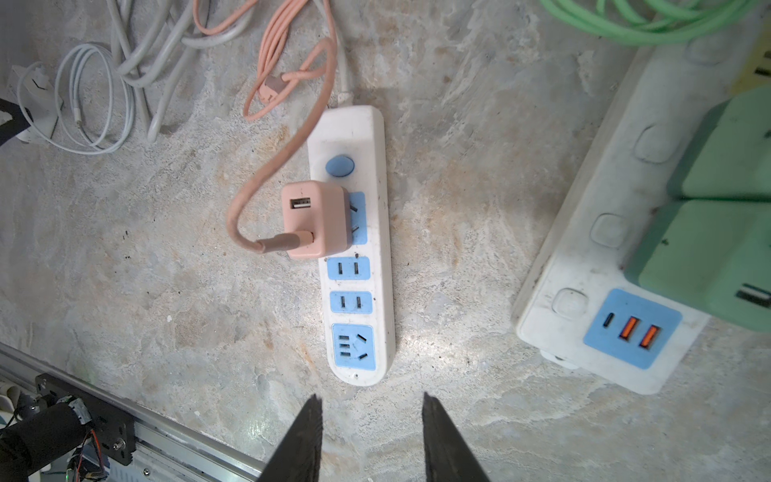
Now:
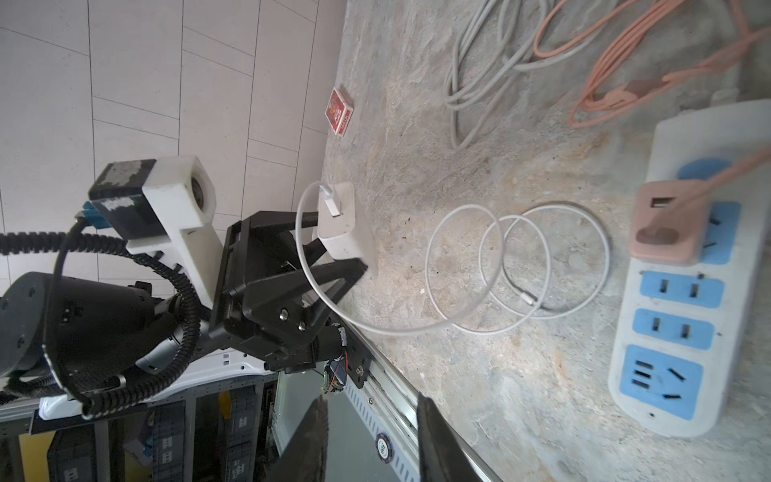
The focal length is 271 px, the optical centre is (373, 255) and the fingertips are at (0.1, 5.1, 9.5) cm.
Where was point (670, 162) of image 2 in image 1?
[320, 159]
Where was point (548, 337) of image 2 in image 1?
[291, 330]
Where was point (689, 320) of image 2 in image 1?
[358, 292]
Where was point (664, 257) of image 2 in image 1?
[312, 254]
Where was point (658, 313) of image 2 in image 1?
[342, 292]
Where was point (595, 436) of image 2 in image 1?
[341, 401]
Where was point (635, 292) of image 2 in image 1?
[326, 278]
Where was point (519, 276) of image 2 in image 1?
[255, 278]
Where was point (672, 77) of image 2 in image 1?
[289, 77]
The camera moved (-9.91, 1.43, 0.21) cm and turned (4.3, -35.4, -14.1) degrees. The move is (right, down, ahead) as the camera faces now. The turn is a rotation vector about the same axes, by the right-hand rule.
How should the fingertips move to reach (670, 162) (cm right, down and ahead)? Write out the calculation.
Same point in image 1: (320, 159)
Lens distortion: small
With the camera's turn undone = (320, 159) rotated by (-4.3, 35.4, 14.1) degrees = (519, 185)
Parallax in x = 519 − 670 = -151 px
Pixels from centre = 519 − 373 = 146 px
Depth = (focal length × move right − pixels from centre × move ahead) / parallax = (271 × (-9.91) − 146 × 0.21) / (-151) = (-2685.61 − 30.66) / (-151) = -2716.27 / (-151) = 18.0 cm
Right of the camera ≈ 19.8 cm
Down from the camera ≈ -5.8 cm
From the fingertips = (right, down, depth) − fingertips = (19.8, -5.8, 18.0) − (0.1, 5.1, 9.5) = (19.7, -10.9, 8.5) cm
Between the fingers? no
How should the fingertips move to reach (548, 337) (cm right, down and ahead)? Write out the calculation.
Same point in image 1: (291, 330)
Lens distortion: small
With the camera's turn undone = (291, 330) rotated by (-4.3, 35.4, 14.1) degrees = (443, 350)
Parallax in x = 443 − 548 = -105 px
Pixels from centre = 443 − 373 = 70 px
Depth = (focal length × move right − pixels from centre × move ahead) / parallax = (271 × (-9.91) − 70 × 0.21) / (-105) = (-2685.61 − 14.7) / (-105) = -2700.31 / (-105) = 25.7 cm
Right of the camera ≈ 16.7 cm
Down from the camera ≈ 7.2 cm
From the fingertips = (right, down, depth) − fingertips = (16.7, 7.2, 25.7) − (0.1, 5.1, 9.5) = (16.6, 2.1, 16.2) cm
Between the fingers? no
